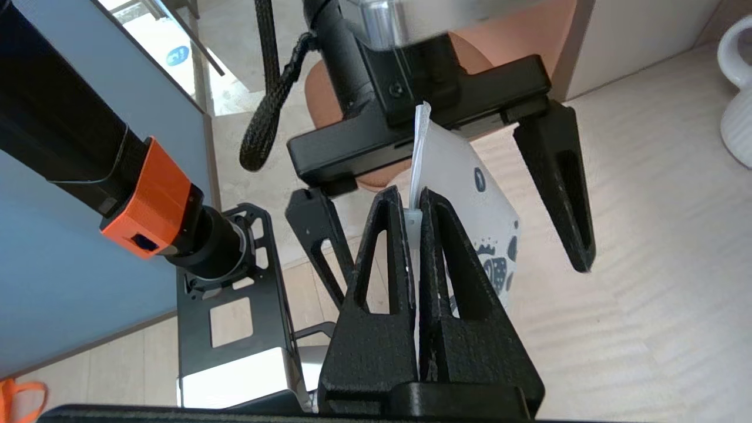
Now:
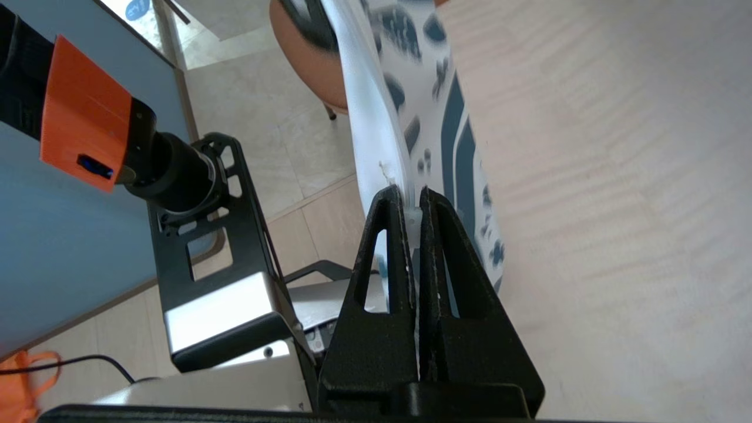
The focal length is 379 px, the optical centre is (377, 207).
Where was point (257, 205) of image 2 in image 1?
[281, 277]
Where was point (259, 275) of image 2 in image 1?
[278, 350]
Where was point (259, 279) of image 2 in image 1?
[277, 354]
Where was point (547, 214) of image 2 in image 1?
[561, 351]
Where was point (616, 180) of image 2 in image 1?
[624, 327]
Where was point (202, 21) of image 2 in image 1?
[236, 73]
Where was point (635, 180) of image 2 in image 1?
[641, 330]
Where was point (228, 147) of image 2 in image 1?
[259, 219]
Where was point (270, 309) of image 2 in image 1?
[285, 386]
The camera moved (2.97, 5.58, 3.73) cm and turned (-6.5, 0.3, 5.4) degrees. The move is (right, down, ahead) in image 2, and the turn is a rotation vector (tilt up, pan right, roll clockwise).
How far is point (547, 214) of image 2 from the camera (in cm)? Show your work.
Match in image 1: (561, 351)
Lens distortion: small
Without the rotation = (561, 351) rotated by (6.5, -0.3, -5.4) degrees = (563, 286)
Disparity in y = 286 - 214 = 72 px
Pixels from centre = 286 - 207 = 79 px
Depth = (focal length · move down - pixels from centre · move ahead) / disparity = (379 · 5.58 - 79 · 3.73) / 72 = (2114.82 - 294.67) / 72 = 1820.15 / 72 = 25.3 cm
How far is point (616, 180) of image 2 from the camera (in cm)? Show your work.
Match in image 1: (624, 327)
Lens distortion: small
Without the rotation = (624, 327) rotated by (6.5, -0.3, -5.4) degrees = (623, 258)
Disparity in y = 258 - 180 = 78 px
Pixels from centre = 258 - 207 = 51 px
Depth = (focal length · move down - pixels from centre · move ahead) / disparity = (379 · 5.58 - 51 · 3.73) / 78 = (2114.82 - 190.23) / 78 = 1924.59 / 78 = 24.7 cm
